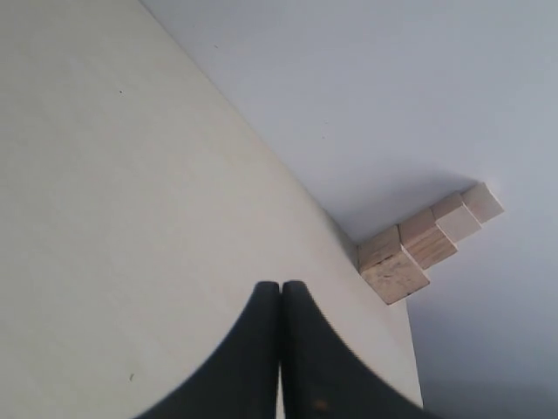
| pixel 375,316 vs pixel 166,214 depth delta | 0.226 m |
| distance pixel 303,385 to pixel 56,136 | 0.343 m |
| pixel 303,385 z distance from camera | 0.069 m |
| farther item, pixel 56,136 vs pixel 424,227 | Pixel 424,227 |
